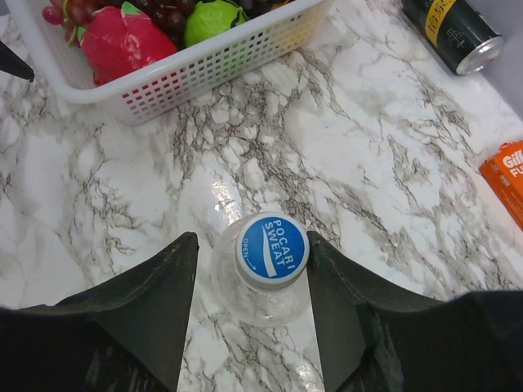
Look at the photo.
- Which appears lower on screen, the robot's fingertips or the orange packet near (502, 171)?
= the robot's fingertips
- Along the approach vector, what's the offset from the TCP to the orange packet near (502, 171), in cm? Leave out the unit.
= 16.1
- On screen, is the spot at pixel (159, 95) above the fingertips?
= yes
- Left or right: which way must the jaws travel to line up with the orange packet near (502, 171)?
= right
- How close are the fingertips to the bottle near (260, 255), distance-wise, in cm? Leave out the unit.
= 2.3
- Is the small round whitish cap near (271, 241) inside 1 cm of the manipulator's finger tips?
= no
